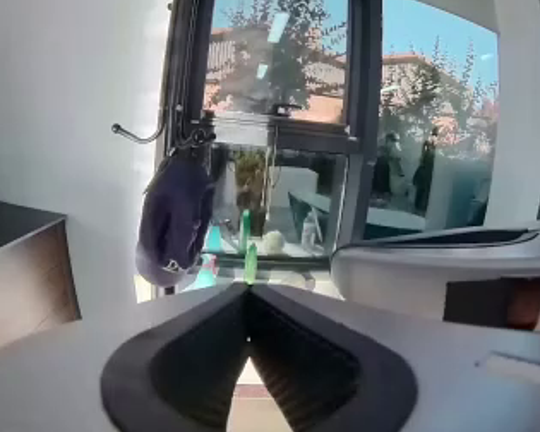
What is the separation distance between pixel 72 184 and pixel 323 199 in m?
1.046

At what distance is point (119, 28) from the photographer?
55.1 centimetres

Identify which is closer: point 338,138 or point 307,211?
point 338,138

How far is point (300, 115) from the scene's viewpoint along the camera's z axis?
99.7 centimetres

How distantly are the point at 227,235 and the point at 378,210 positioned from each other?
2.492 feet

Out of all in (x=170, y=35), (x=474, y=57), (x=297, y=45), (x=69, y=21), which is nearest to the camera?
(x=170, y=35)

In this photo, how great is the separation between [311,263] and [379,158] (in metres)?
0.601

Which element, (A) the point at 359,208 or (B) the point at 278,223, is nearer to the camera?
(A) the point at 359,208

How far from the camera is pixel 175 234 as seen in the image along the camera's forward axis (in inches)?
15.76

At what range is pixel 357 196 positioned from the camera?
107.3 cm

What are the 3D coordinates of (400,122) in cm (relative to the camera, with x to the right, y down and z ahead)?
(63.9, -42.7, 113.6)

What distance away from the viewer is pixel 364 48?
2.983ft

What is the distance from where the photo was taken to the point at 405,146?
1.189 meters

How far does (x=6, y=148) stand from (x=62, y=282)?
48.9 cm

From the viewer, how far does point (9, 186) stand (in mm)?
623

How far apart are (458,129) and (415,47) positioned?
1.692ft

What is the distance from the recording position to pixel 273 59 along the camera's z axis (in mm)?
910

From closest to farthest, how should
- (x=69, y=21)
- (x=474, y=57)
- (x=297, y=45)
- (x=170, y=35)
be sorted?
(x=170, y=35)
(x=69, y=21)
(x=297, y=45)
(x=474, y=57)

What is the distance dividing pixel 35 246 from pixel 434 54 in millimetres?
1766

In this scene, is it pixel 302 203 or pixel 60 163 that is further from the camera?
pixel 302 203

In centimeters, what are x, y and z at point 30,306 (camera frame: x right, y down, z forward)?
(-64.6, 28.6, 54.9)

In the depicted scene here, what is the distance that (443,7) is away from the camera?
83.4 cm

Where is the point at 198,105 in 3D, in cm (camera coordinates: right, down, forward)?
(-27.1, -41.5, 88.9)
